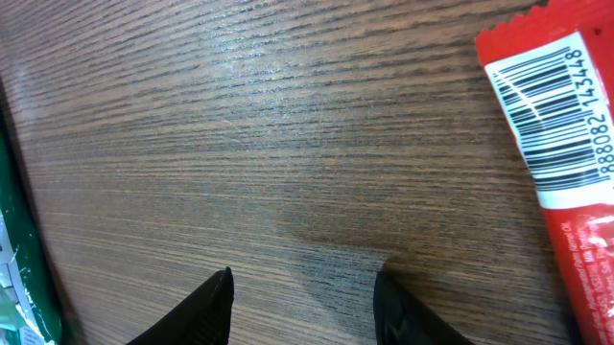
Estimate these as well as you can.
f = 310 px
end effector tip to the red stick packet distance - 82mm
